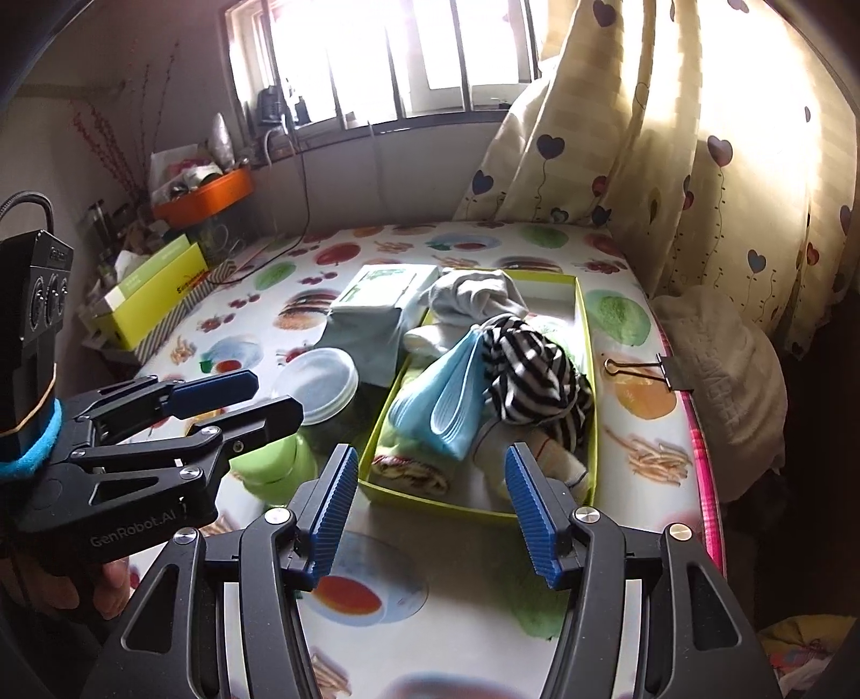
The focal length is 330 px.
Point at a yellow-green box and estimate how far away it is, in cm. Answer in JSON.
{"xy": [536, 285], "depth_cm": 36.7}
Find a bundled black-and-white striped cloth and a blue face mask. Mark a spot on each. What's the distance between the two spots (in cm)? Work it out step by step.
Bundled black-and-white striped cloth: pixel (536, 386), depth ≈ 18.0 cm
Blue face mask: pixel (437, 411), depth ≈ 20.2 cm
Offset in the image plane ≈ 5.8 cm
Depth offset = 20.2 - 18.0 = 2.2 cm
Straight-line distance = √(offset in the image plane² + depth offset²) = √(5.8² + 2.2²) = 6.2 cm
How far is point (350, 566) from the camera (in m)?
0.189
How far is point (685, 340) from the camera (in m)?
0.459
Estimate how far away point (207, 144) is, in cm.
56.9
